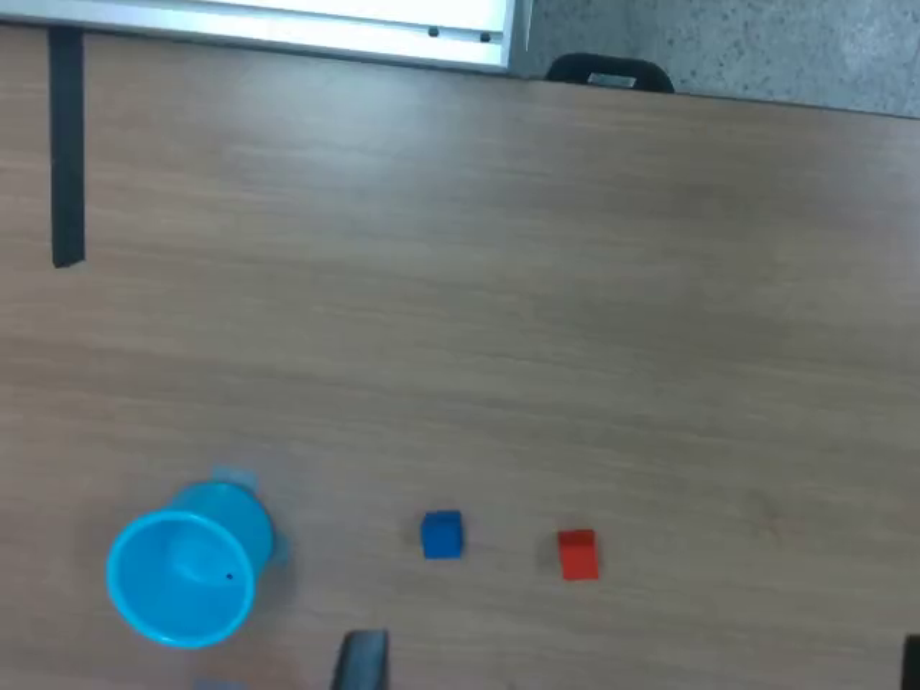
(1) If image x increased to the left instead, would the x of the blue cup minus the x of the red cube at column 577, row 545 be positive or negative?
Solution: positive
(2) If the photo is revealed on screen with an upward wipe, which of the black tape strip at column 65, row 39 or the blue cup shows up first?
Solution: the blue cup
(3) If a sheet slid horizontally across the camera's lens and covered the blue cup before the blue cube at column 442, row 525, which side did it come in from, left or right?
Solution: left
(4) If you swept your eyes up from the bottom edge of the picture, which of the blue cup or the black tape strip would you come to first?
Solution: the blue cup
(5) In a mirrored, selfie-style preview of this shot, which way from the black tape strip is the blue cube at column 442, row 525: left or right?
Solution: left
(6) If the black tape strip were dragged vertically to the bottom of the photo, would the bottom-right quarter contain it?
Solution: no
